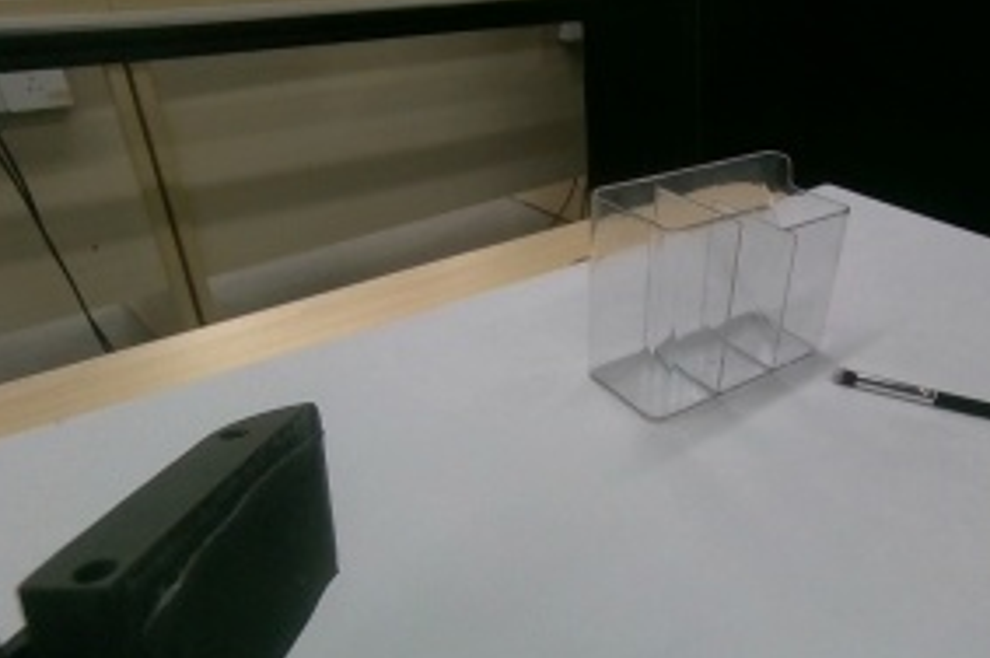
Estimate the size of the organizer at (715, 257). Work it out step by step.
Physical span: about 13.3 cm
Opposite edges: (593, 311), (839, 257)
Span in the image = sqrt((839 - 593)^2 + (311 - 257)^2) = 252 px
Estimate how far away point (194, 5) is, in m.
1.108
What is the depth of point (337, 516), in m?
0.311
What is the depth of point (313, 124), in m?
1.450
